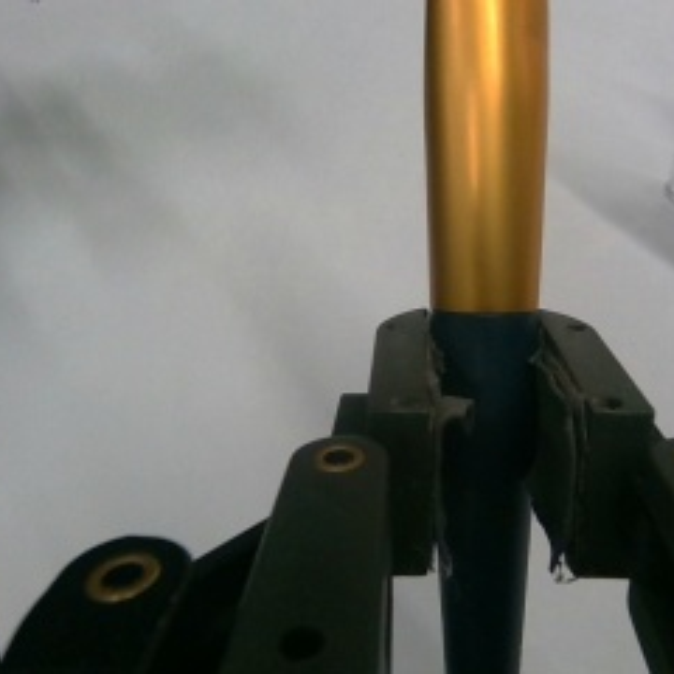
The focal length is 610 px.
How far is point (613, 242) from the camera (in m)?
0.241
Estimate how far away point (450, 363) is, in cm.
9.3
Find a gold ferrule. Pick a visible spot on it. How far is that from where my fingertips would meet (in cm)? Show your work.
Where the fingertips would meet: at (471, 372), depth: about 11.2 cm
Gold ferrule: at (487, 35), depth: about 7.9 cm
Ahead = object depth - fingertip depth = 7.9 - 11.2 = -3.3 cm
Right of the fingertips: about 0.0 cm
Down from the fingertips: about -4.6 cm
Straight-line distance = sqrt(ahead^2 + right^2 + down^2) = sqrt((-3.3)^2 + 0.0^2 + (-4.6)^2) = 5.7 cm
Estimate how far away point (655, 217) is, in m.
0.245
